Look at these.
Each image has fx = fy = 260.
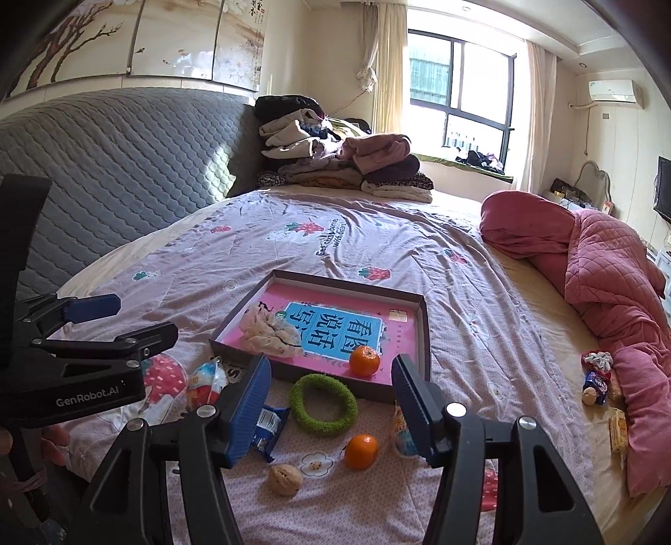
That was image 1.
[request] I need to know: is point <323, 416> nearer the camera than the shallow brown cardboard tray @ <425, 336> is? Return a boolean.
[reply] True
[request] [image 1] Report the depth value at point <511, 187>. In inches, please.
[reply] 88.0 inches from the camera.
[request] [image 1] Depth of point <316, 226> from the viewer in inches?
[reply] I'd estimate 30.4 inches.
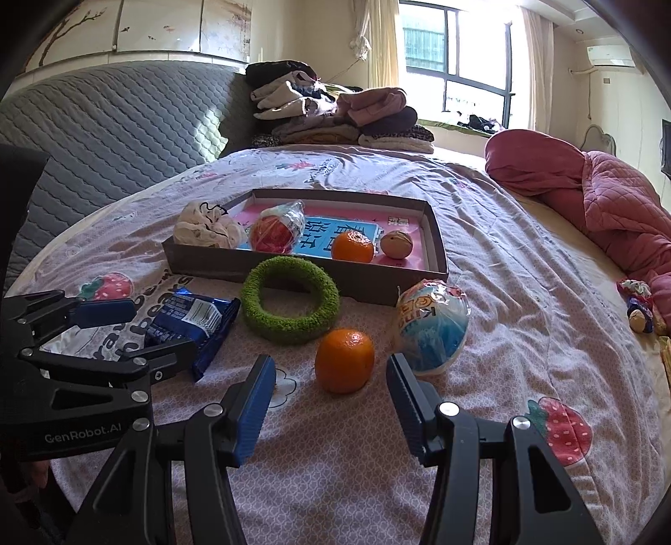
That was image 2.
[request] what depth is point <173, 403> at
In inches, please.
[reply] It's roughly 5.3 inches from the lens.
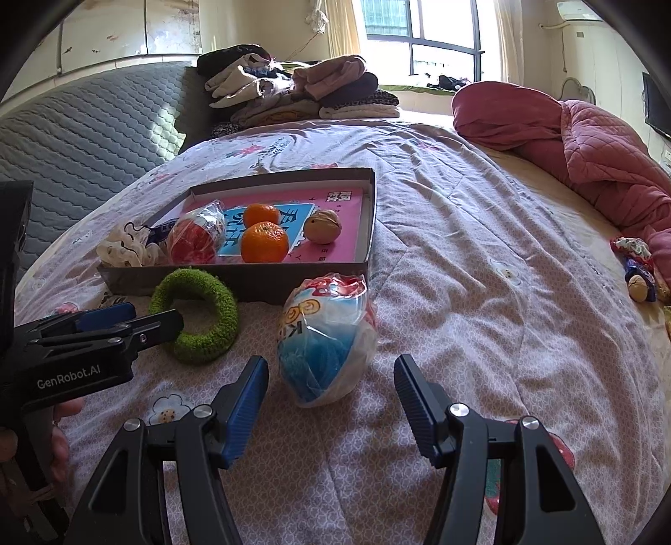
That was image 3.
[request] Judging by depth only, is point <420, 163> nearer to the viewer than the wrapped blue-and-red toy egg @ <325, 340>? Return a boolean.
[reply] False
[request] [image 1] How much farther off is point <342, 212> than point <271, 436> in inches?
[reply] By about 26.2 inches.
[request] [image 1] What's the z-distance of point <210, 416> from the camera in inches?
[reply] Approximately 2.8 inches.
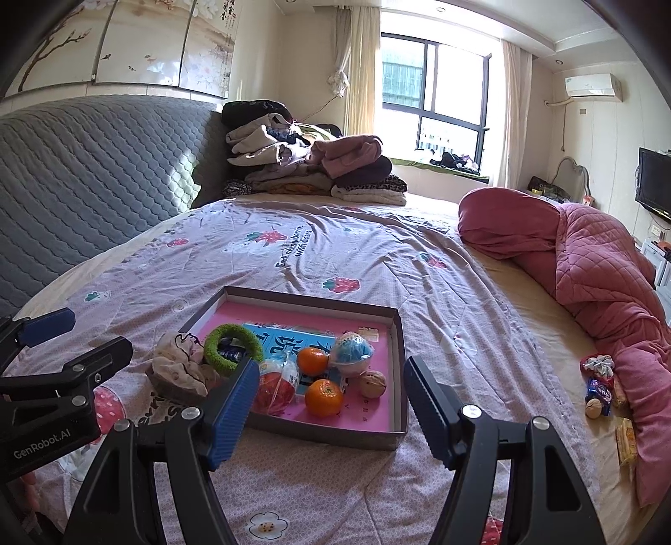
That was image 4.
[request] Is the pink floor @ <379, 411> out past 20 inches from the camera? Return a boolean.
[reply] False
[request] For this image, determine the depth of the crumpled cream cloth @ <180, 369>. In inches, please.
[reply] Somewhere near 9.1 inches.
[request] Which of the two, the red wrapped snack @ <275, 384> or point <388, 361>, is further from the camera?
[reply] Point <388, 361> sits farther back.
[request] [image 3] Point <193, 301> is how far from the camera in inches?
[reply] 7.3 inches from the camera.
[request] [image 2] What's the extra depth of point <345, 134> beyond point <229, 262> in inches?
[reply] Roughly 36.3 inches farther from the camera.
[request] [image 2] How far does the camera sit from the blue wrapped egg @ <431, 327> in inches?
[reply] Roughly 5.2 inches from the viewpoint.
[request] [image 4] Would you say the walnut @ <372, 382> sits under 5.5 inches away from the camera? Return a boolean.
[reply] False
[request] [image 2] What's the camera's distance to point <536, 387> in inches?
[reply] It's 5.2 inches away.
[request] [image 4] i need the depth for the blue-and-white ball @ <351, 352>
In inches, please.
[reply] The blue-and-white ball @ <351, 352> sits about 10.9 inches away.
